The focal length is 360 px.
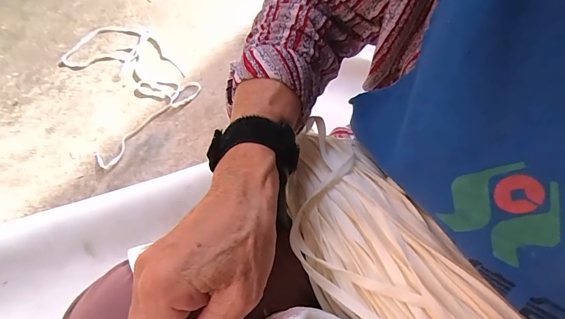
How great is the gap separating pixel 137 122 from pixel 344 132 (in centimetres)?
70.1

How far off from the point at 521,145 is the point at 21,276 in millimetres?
828

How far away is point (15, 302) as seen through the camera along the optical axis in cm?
66.7

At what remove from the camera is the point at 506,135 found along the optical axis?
202mm

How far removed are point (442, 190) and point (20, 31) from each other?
1.547 meters

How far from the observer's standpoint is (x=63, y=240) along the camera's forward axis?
2.335 feet

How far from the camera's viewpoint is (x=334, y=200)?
290mm

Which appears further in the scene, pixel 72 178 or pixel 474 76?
pixel 72 178

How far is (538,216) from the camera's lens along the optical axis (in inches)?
8.37

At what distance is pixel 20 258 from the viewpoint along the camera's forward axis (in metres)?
0.694

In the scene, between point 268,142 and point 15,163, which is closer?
point 268,142

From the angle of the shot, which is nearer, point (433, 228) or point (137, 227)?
point (433, 228)

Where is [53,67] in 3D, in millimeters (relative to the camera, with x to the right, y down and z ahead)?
(-718, -287, 1147)

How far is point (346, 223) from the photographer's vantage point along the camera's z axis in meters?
0.280

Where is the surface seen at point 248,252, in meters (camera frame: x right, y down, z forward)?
(-0.019, 0.051, 0.196)

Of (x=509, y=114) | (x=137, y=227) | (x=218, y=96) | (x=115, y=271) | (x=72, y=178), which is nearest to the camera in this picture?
(x=509, y=114)

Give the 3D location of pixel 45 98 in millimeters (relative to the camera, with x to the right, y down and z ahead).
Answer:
(-684, -176, 1051)

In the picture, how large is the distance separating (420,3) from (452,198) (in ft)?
0.441

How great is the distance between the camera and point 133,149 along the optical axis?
91.4 cm

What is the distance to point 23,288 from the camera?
0.679 meters

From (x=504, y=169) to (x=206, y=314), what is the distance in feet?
0.625

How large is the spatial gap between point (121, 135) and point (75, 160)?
123 millimetres

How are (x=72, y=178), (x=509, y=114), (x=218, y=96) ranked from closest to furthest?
(x=509, y=114), (x=72, y=178), (x=218, y=96)
